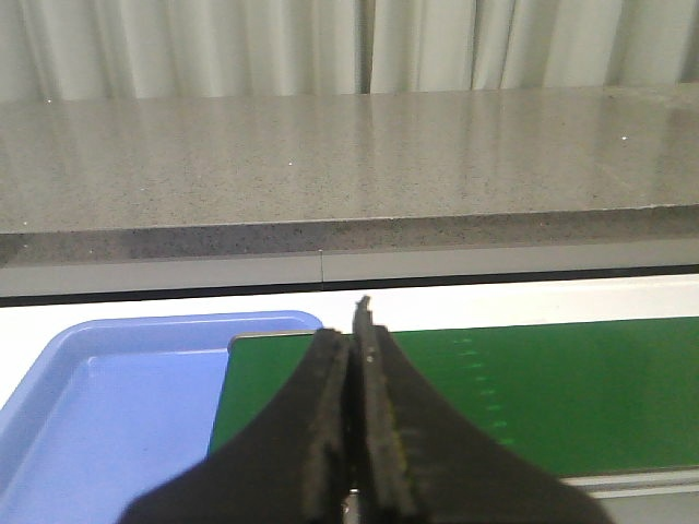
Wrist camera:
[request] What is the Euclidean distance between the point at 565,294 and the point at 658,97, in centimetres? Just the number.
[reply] 66.0
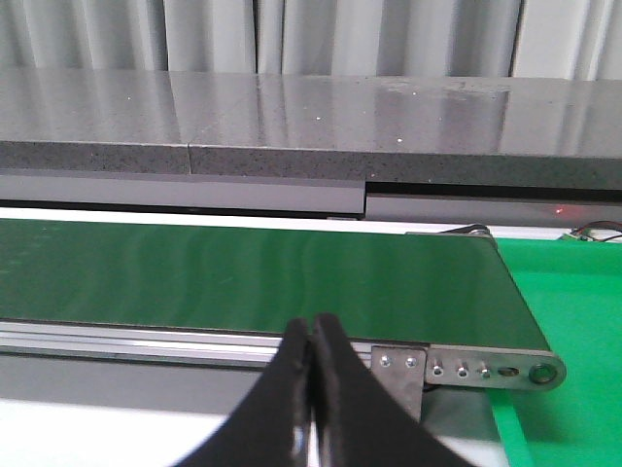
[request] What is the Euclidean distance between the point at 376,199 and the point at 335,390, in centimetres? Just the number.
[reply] 54.4
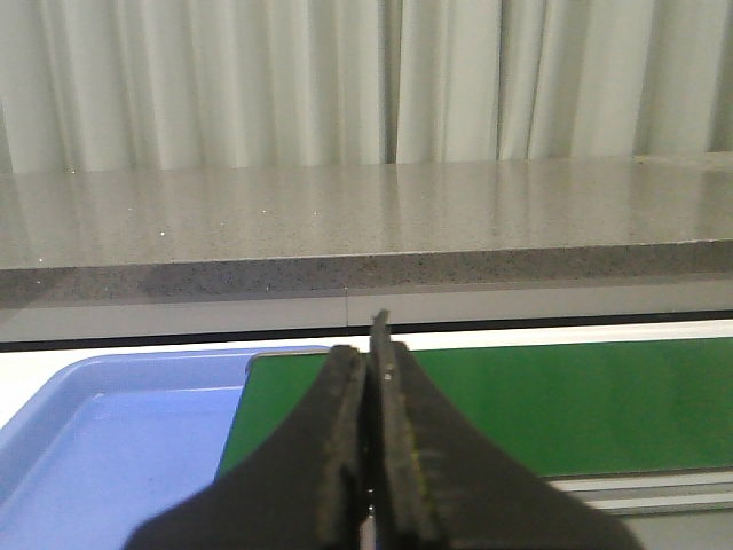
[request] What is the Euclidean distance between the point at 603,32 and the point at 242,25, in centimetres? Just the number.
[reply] 72.8
